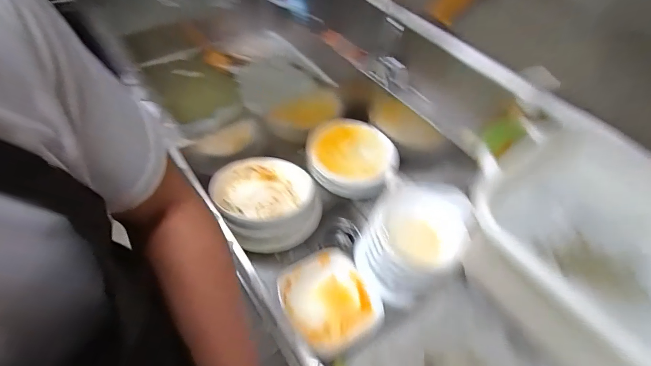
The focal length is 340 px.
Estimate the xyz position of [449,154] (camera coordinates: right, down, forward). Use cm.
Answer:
(31.1, -7.1, 86.0)

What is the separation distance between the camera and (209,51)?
3.789 feet

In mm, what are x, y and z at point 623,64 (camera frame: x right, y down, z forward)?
(556, -221, 637)

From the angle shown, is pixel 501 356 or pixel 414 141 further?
pixel 414 141

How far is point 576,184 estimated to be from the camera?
0.631 meters

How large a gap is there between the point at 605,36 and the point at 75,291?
2.798 ft

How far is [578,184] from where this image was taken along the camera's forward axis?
2.066 ft

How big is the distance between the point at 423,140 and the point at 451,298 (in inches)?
17.88

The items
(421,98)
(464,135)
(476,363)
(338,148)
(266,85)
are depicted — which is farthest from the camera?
(266,85)

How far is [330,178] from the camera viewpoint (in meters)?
0.893

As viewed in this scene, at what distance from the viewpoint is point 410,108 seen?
0.914 metres

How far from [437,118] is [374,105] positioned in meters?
0.201

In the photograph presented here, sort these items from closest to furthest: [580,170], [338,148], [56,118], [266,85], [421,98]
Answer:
[56,118]
[580,170]
[421,98]
[338,148]
[266,85]

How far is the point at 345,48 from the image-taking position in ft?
3.290

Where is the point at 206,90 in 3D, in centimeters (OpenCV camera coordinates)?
(-38.1, -29.5, 109.2)

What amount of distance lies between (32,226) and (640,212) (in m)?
0.813

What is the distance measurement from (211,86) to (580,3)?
0.952m

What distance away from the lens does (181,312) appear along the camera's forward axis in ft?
1.157

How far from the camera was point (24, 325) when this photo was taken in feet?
0.574

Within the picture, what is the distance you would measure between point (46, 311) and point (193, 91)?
1025mm

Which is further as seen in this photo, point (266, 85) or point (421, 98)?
point (266, 85)

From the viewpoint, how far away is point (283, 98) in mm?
1074

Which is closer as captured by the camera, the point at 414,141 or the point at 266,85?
the point at 414,141
